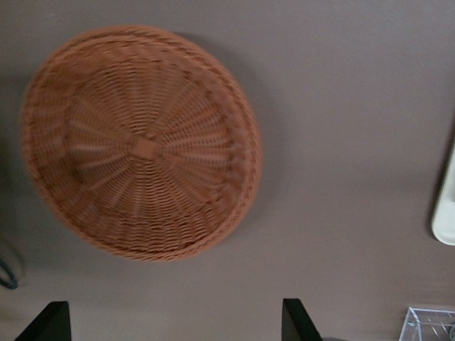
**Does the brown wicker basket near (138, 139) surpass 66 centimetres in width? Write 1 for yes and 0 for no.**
0

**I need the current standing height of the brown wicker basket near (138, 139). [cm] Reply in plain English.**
It's 5.7 centimetres tall.

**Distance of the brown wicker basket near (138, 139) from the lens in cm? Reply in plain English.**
I'd say 46.1 centimetres.

